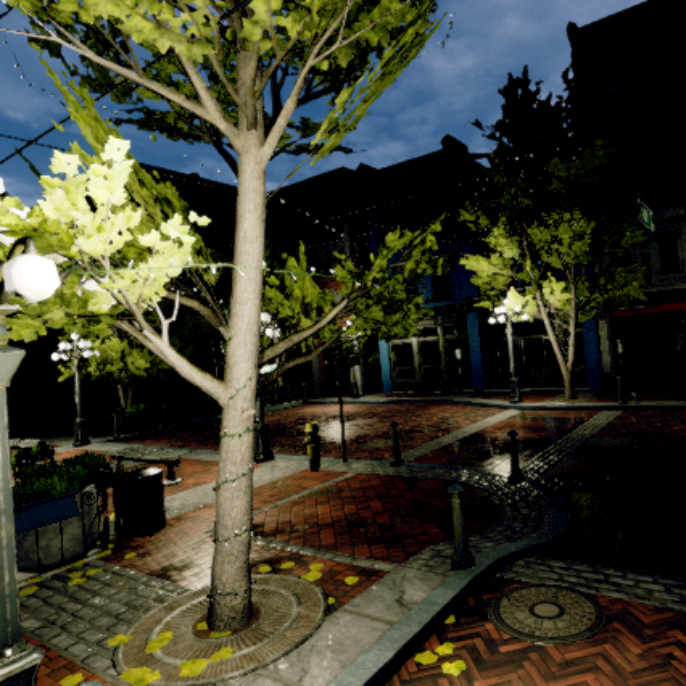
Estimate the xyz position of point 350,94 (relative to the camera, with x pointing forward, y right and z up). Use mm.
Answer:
(4021, 80, 1972)

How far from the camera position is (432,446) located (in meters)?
12.5

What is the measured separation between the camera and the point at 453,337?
2324 cm

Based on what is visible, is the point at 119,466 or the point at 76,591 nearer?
the point at 76,591

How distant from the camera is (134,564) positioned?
699 cm

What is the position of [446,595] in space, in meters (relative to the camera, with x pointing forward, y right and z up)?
(4.95, 1.03, -2.41)

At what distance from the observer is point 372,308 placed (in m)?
5.65

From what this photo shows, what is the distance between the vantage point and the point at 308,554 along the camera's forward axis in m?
6.45

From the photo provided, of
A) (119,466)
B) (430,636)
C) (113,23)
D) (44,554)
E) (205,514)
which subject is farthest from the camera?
(119,466)

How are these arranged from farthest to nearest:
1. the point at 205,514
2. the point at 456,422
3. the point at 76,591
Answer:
1. the point at 456,422
2. the point at 205,514
3. the point at 76,591

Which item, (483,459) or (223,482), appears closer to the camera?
(223,482)

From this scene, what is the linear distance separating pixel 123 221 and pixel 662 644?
5059mm

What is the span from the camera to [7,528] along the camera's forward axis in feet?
10.9

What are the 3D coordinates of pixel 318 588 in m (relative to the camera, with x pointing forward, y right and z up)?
(5.49, -0.21, -2.52)

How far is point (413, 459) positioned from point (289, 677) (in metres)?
7.52

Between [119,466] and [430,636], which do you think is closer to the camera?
[430,636]

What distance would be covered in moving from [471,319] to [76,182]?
20731 mm

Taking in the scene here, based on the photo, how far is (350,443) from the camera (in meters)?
14.2

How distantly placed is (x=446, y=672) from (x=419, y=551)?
2093 mm

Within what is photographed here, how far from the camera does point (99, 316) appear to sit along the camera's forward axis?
3706 mm

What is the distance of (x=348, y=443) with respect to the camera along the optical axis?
14172 mm

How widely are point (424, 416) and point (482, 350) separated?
241 inches

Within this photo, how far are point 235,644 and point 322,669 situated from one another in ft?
3.01
